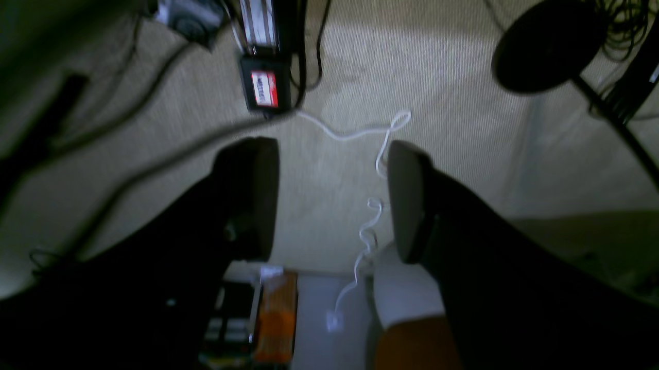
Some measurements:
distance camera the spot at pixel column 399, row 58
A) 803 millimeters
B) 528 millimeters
B
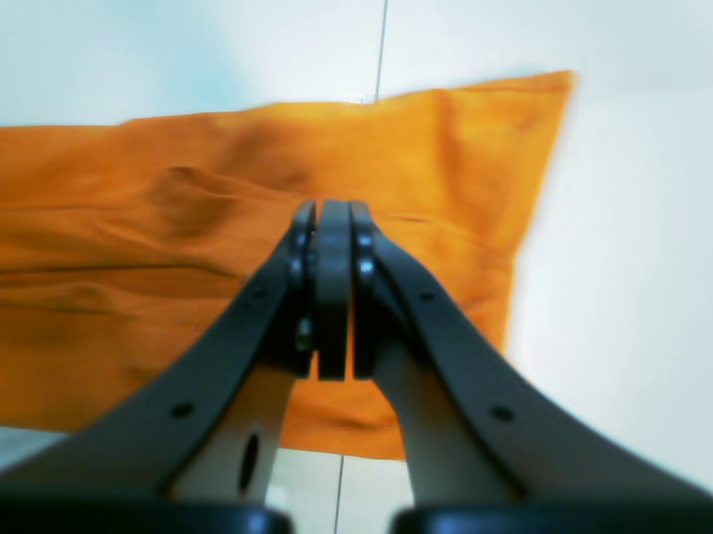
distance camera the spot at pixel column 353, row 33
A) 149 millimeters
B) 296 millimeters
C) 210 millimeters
C
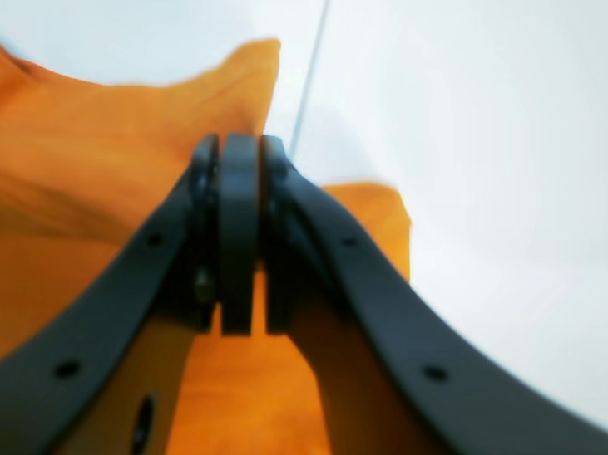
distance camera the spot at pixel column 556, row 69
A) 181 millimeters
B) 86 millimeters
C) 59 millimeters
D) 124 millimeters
A
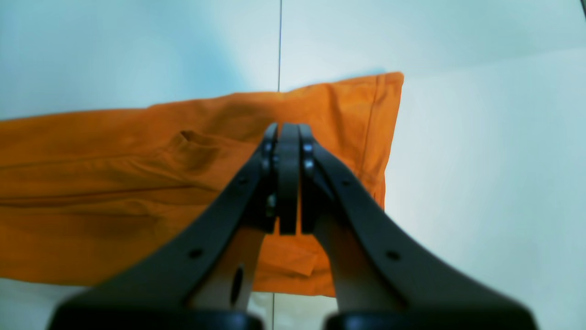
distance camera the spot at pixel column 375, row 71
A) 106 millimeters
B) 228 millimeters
B
